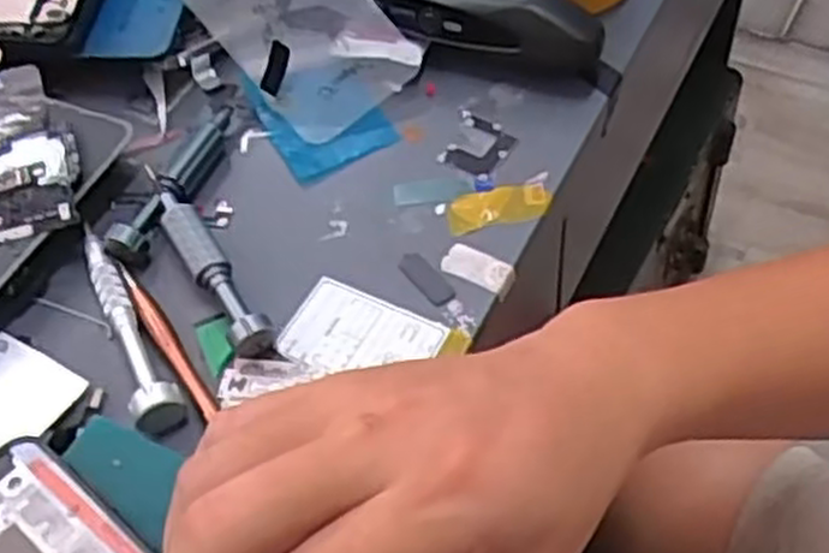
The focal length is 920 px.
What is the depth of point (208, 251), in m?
0.367
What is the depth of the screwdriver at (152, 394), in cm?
36.2
